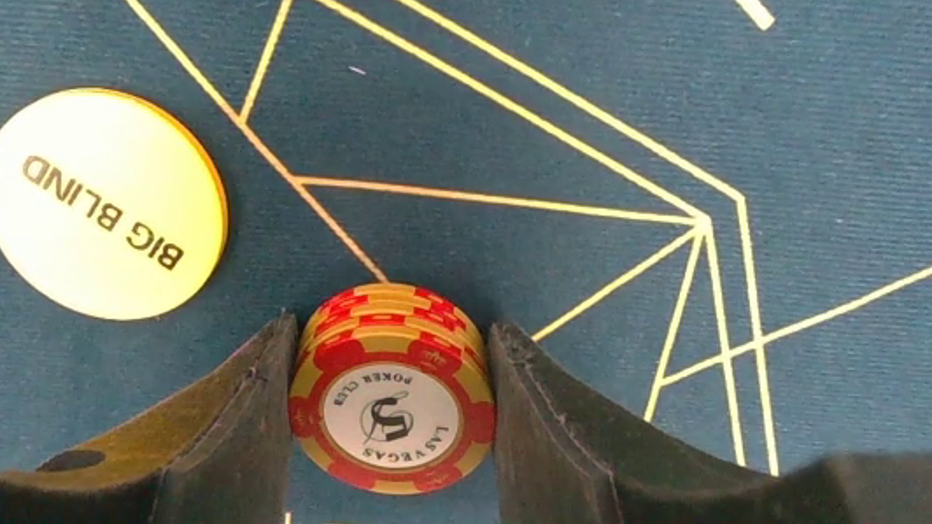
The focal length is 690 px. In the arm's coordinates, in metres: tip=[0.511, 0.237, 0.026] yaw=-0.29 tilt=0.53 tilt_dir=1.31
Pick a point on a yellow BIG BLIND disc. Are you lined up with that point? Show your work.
Yellow BIG BLIND disc: pixel (104, 204)
Going straight down, the gripper lands at: (393, 334)
Offset right in the picture ≈ -0.057 m
Offset up in the picture ≈ 0.031 m
Picture right, in the arm's axes = (cos(yaw), sin(yaw)) = (cos(-0.29), sin(-0.29)) = (0.958, -0.286)
Picture up, in the arm's axes = (-sin(yaw), cos(yaw)) = (0.286, 0.958)
Move = offset right * picture right + offset up * picture up = -0.057 * (0.958, -0.286) + 0.031 * (0.286, 0.958) = (-0.046, 0.046) m
Goal = tip + move = (0.511, 0.237) + (-0.046, 0.046) = (0.465, 0.283) m
Length of the move = sqrt((-0.046)^2 + 0.046^2) = 0.065 m
Lined up (within 0.02 m)? 0.065 >= 0.02, so no
